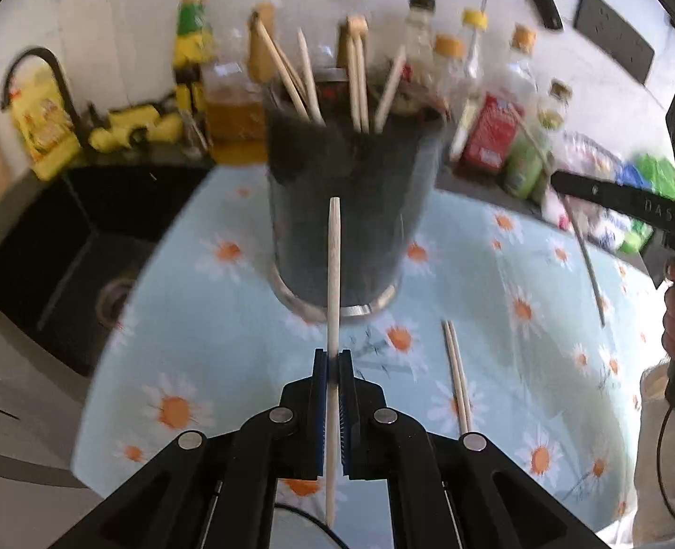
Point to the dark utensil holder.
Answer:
(345, 225)

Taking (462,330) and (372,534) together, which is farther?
(462,330)

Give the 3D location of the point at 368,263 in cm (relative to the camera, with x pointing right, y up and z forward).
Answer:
(2.0, 0.7, 18.5)

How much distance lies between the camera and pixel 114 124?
0.391m

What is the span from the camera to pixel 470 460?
56mm

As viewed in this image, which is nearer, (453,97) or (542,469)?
(542,469)

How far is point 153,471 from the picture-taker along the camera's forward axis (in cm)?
4.8

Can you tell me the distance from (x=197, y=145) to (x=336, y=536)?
1.537ft

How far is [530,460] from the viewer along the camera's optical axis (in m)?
0.171

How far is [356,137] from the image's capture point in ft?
0.374

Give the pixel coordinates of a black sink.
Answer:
(71, 273)

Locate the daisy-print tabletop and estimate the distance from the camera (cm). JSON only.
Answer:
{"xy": [180, 358], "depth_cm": 20.1}

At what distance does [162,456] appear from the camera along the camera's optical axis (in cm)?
5.3

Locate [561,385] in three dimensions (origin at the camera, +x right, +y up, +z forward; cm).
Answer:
(22.9, -10.9, 21.3)

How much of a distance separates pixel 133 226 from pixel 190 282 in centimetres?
36.7

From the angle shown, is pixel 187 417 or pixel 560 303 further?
pixel 560 303

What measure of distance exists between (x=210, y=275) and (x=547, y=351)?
13.59 inches

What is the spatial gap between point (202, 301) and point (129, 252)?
1.331 feet

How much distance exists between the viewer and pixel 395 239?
17.4 centimetres

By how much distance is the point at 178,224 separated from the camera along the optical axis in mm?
284
